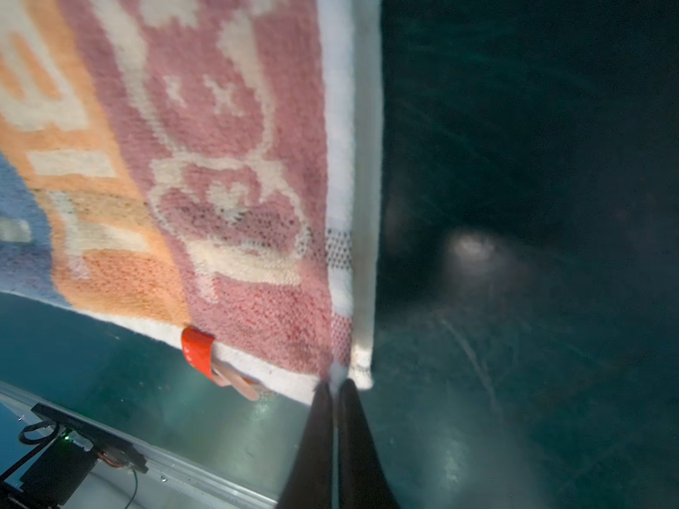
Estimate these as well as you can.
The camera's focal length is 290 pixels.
<question>Say the depth of the surface at (360, 163).</question>
<answer>about 0.070 m</answer>
<question>Guess how far the surface at (406, 116) is from the lens.</question>
<answer>about 0.064 m</answer>
<question>What's the additional depth of the surface at (443, 437) compared with the surface at (86, 139)?</question>
<answer>about 0.057 m</answer>
<question>Is the surface at (221, 397) or is the surface at (603, 361) the farther one from the camera?</question>
<answer>the surface at (221, 397)</answer>
